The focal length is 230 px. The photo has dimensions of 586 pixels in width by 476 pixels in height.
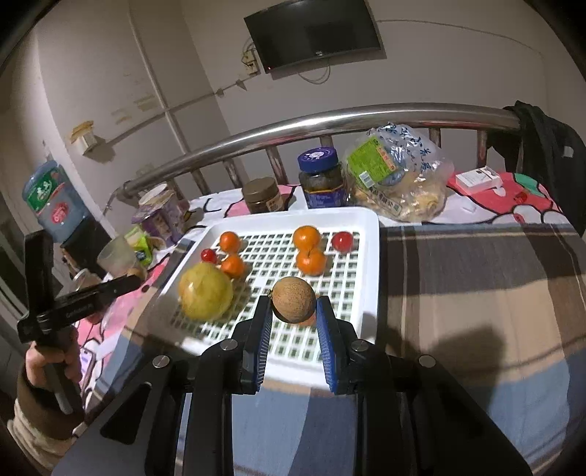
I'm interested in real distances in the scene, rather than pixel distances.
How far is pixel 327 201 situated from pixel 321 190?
0.073 feet

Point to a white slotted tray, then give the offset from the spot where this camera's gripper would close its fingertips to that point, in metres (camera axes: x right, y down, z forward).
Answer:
(370, 263), offset (0.090, -0.014, 0.120)

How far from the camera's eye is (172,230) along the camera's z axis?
48.7 centimetres

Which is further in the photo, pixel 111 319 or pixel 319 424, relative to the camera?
pixel 111 319

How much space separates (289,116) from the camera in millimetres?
1426

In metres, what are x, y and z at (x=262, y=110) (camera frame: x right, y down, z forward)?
(-0.210, -0.984, 1.441)

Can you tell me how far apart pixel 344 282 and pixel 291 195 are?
0.284 meters

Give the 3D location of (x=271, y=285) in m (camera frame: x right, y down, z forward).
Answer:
(-0.027, 0.055, 0.304)

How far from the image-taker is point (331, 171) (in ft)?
1.054

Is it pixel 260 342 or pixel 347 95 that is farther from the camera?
pixel 347 95

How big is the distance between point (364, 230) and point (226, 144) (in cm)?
44.5

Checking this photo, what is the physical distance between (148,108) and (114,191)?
53.4 cm

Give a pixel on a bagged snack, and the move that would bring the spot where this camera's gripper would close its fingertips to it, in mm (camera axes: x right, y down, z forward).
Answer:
[395,175], offset (155, -139, 171)

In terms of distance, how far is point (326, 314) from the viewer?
4.01 inches

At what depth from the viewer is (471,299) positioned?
197mm

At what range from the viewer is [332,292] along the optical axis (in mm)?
265

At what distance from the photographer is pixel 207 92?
1332 mm

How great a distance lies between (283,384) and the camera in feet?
0.673

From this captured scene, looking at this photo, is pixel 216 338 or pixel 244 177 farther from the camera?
pixel 244 177

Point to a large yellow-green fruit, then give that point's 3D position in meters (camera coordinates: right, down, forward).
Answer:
(205, 296), at (-0.101, 0.061, 0.247)
